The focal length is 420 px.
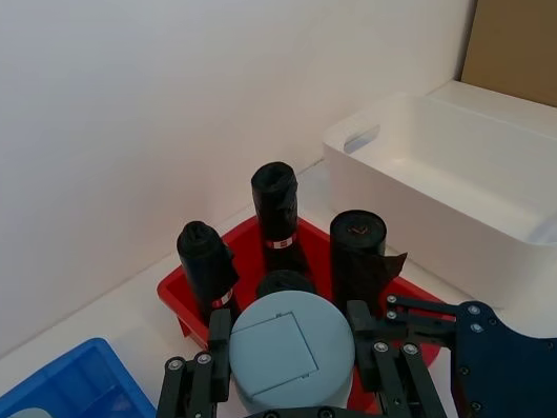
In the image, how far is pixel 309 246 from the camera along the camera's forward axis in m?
0.48

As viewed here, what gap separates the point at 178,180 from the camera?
518 mm

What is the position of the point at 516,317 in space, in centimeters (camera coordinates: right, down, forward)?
(25.7, 11.6, 45.3)

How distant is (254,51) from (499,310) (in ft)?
1.35

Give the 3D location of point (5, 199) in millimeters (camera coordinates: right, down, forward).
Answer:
(-257, -9, 383)

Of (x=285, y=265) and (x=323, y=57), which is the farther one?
(x=323, y=57)

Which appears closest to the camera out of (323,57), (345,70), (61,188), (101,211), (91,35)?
(91,35)

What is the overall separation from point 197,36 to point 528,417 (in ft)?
1.40

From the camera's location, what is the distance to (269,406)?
0.16 m

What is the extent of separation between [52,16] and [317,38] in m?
0.35

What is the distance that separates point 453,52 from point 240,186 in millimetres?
591

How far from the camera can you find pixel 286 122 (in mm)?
605

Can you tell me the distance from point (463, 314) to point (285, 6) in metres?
0.43

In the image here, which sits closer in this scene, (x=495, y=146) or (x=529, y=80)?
(x=495, y=146)

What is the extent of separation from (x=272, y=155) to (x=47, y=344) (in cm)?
37.5

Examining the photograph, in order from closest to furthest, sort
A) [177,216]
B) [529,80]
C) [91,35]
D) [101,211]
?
[91,35] → [101,211] → [177,216] → [529,80]

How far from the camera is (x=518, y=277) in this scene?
0.41 meters

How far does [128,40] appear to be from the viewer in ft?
1.29

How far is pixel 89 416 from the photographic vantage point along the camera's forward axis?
400 millimetres

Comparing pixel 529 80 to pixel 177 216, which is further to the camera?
pixel 529 80

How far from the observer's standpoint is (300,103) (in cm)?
60.9

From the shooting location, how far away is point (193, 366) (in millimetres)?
161

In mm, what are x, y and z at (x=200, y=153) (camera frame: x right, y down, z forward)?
(-99, -71, 521)
